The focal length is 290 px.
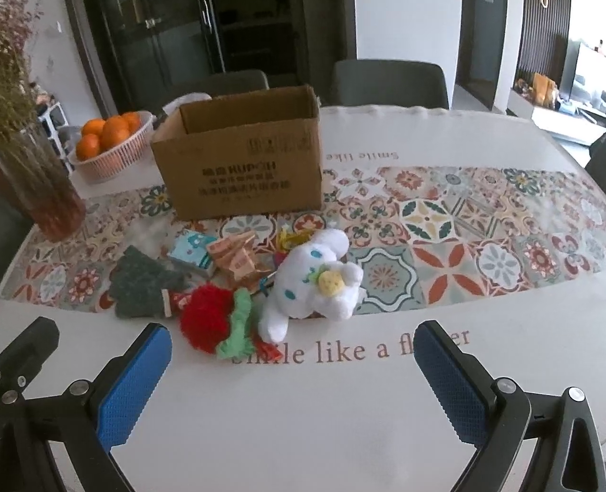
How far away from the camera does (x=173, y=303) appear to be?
12.71 inches

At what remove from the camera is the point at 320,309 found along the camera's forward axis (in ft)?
0.965

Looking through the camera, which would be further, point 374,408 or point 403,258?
point 403,258

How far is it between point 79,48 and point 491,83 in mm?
3640

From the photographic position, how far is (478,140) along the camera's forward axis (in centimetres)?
58.6

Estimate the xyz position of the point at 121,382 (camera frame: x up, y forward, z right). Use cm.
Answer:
(-4.2, 6.9, -5.4)

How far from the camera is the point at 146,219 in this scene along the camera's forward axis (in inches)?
18.67

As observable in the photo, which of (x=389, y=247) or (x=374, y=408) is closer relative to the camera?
(x=374, y=408)

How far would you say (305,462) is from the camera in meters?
0.228

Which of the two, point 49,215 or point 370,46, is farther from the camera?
point 370,46

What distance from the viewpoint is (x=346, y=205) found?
1.495 feet

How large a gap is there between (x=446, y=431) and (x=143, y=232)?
1.713 feet

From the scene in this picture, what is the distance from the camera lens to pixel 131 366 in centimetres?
7.6

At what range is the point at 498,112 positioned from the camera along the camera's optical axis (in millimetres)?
2274

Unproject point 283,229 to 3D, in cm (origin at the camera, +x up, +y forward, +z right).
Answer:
(2.2, 39.1, -2.6)

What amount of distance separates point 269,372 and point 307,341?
0.179ft

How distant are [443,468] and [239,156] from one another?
44.2 cm
